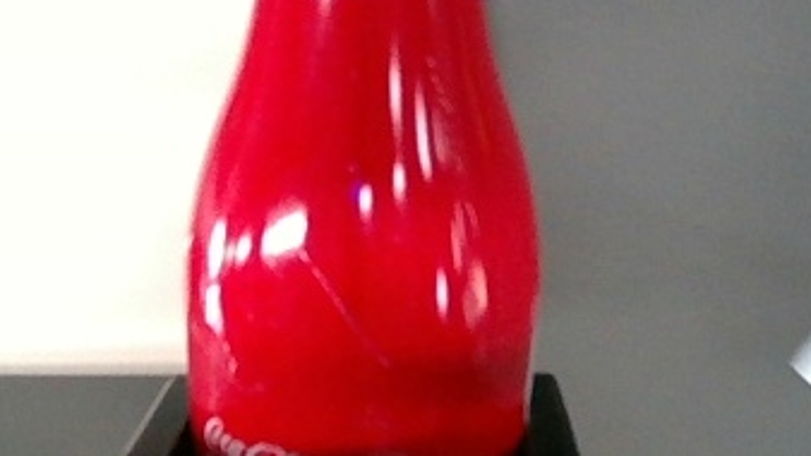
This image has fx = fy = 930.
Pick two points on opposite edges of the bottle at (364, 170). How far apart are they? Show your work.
Real size: about 4.2 cm
Opposite edges: (205, 170), (526, 170)
Apparent size = 526 - 205 = 321 px
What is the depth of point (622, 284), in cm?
35.6
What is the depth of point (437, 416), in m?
0.12
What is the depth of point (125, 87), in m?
0.38
